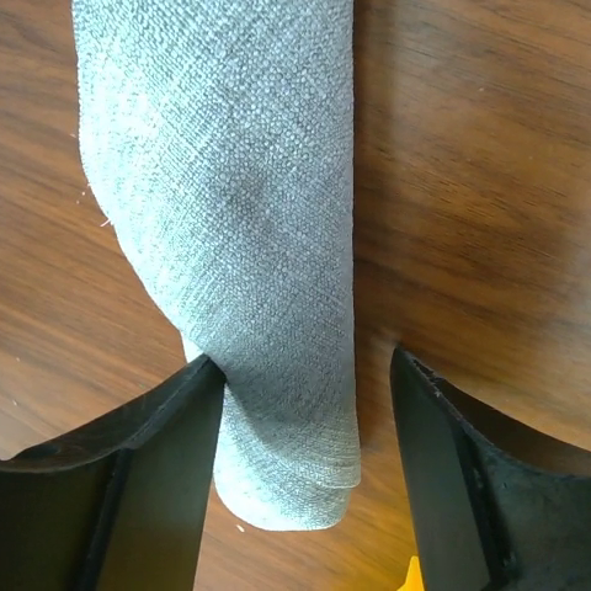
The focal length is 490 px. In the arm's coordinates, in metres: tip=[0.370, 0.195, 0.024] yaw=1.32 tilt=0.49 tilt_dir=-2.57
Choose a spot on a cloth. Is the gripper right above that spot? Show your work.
Cloth: pixel (218, 101)
Going straight down, the gripper lands at: (307, 361)
Offset right in the image ≈ -0.010 m
Offset up in the image ≈ 0.078 m
Image right, in the arm's axes = (cos(yaw), sin(yaw)) = (cos(1.32), sin(1.32)) = (0.248, 0.969)
Image up, in the arm's axes = (-sin(yaw), cos(yaw)) = (-0.969, 0.248)
Move = offset right × image right + offset up × image up = -0.010 × (0.248, 0.969) + 0.078 × (-0.969, 0.248) = (-0.078, 0.010) m
New position = tip + move = (0.370, 0.195) + (-0.078, 0.010) = (0.292, 0.205) m
Length of the move = √((-0.078)² + 0.010²) = 0.079 m
Lined up (within 0.02 m)? 0.079 ≥ 0.02, so no
